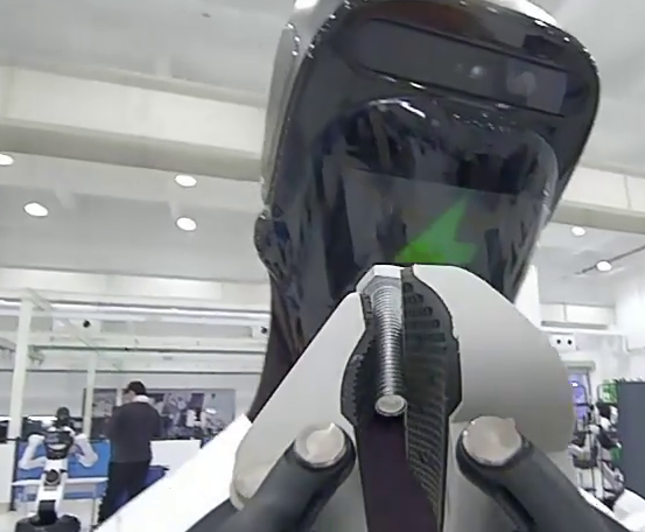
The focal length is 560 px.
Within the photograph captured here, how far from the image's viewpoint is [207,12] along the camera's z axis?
4388mm

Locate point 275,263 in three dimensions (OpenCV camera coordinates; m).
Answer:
(-0.027, -0.001, 0.308)

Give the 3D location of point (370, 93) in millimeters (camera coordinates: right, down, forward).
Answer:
(19, -76, 256)

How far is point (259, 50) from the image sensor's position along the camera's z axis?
15.295 ft

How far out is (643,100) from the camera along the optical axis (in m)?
4.69

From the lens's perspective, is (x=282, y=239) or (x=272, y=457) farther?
(x=282, y=239)

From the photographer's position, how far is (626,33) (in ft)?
13.36

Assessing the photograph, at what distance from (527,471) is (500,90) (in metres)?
0.22

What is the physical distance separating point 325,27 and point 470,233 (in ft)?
0.38

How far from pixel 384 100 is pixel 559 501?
215mm

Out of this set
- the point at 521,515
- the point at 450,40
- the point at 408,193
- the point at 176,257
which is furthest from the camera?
the point at 176,257

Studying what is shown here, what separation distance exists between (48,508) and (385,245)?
4760mm

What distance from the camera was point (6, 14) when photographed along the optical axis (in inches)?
182.32

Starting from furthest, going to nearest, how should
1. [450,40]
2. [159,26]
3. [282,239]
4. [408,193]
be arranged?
[159,26] > [282,239] > [408,193] > [450,40]

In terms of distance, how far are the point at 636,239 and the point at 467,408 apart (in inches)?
263.15

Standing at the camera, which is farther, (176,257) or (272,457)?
(176,257)

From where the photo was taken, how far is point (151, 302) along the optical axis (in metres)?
6.47

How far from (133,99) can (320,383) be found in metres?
5.14

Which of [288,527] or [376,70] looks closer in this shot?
[288,527]

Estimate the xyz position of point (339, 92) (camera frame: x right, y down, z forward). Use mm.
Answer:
(6, -76, 258)

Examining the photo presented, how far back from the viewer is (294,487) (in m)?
0.08

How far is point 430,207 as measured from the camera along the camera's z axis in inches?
10.77

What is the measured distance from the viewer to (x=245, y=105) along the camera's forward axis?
493.5 cm
